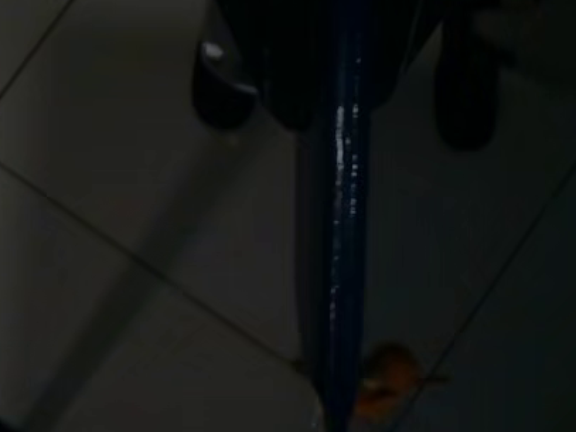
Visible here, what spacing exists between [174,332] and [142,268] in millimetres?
83

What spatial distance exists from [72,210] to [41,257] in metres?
0.06

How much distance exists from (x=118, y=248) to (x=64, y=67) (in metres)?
0.21

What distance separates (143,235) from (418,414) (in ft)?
1.28

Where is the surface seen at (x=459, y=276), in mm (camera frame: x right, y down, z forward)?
(201, 71, 673)

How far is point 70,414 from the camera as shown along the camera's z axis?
65.9 cm

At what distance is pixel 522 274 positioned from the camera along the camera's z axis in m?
0.68

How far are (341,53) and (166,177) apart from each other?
1.933 feet

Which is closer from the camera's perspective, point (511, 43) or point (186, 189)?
point (511, 43)

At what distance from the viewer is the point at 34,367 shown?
0.65m

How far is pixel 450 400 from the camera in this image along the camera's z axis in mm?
692

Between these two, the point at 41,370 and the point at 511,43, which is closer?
the point at 511,43

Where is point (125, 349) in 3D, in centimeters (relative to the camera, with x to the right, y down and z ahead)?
(-18.9, 15.4, 65.5)

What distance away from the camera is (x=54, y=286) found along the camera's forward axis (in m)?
0.64

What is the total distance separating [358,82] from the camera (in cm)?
6.8

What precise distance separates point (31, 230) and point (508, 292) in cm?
56.0

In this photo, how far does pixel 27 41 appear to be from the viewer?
607mm

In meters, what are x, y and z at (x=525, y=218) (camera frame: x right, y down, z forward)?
(0.280, 0.003, 0.672)

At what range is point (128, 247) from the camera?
643 millimetres

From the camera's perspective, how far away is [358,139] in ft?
0.24
